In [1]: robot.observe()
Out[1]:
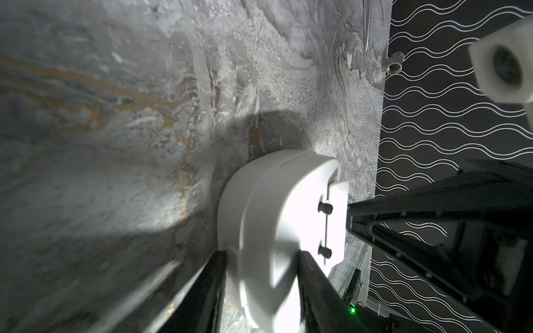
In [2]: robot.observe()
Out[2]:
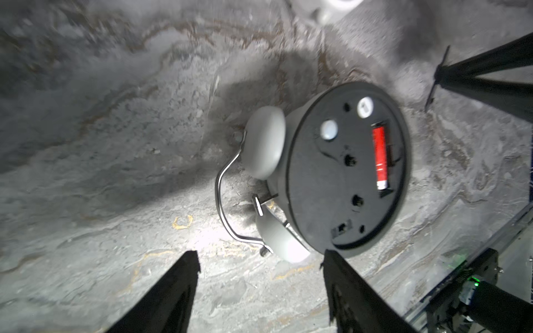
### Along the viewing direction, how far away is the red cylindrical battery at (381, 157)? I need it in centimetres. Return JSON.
{"estimate_cm": 14.2}

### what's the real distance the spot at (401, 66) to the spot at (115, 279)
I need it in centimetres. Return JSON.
{"estimate_cm": 33.1}

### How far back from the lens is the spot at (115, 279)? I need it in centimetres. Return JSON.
{"estimate_cm": 13.1}

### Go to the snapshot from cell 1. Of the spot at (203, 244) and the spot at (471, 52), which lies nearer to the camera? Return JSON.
{"estimate": "spot at (203, 244)"}

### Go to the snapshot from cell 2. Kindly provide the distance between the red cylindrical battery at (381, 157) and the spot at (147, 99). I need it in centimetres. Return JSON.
{"estimate_cm": 17.4}

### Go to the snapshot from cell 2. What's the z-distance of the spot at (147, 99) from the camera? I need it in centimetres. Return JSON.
{"estimate_cm": 12.7}

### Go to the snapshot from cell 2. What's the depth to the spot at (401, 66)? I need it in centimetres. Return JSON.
{"estimate_cm": 21.6}

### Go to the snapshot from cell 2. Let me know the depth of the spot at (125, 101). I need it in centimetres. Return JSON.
{"estimate_cm": 12.3}

